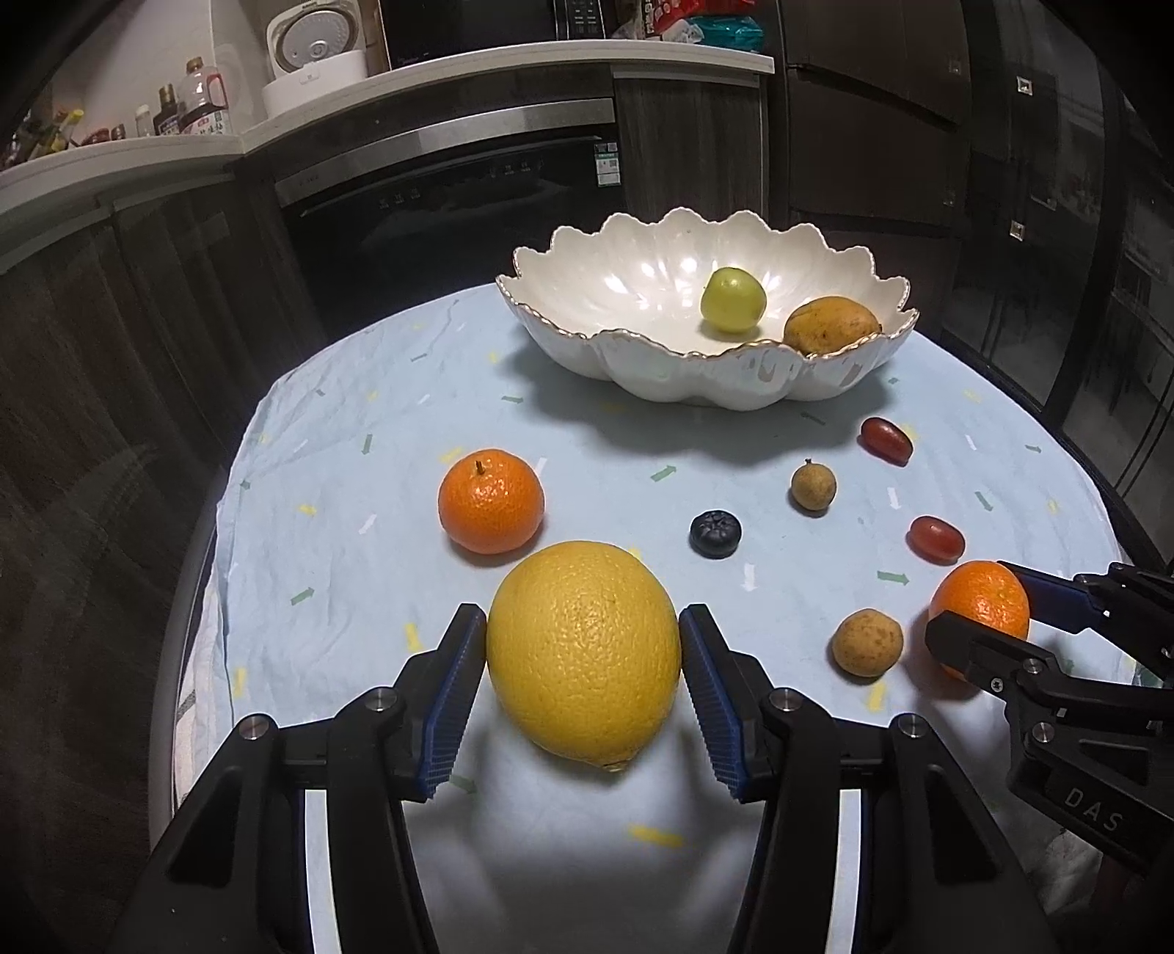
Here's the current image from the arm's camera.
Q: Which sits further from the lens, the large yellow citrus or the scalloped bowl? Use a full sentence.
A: Of the pair the scalloped bowl and the large yellow citrus, the one farther out is the scalloped bowl.
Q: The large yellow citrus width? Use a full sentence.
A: The real-world width of the large yellow citrus is close to 5.0 centimetres.
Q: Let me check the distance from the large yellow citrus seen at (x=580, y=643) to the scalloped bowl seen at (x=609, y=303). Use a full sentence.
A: The 3D distance between the large yellow citrus seen at (x=580, y=643) and the scalloped bowl seen at (x=609, y=303) comes to 31.6 centimetres.
